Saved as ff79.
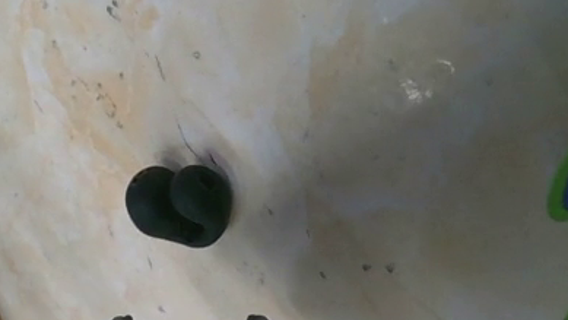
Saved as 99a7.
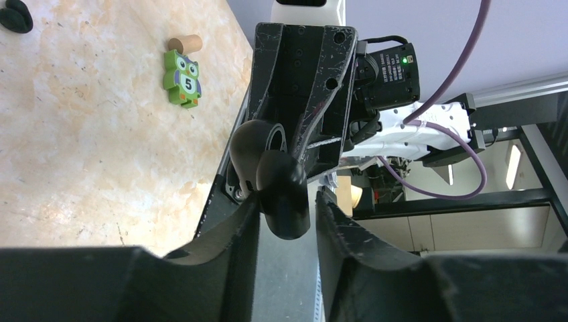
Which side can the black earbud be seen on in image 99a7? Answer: Left
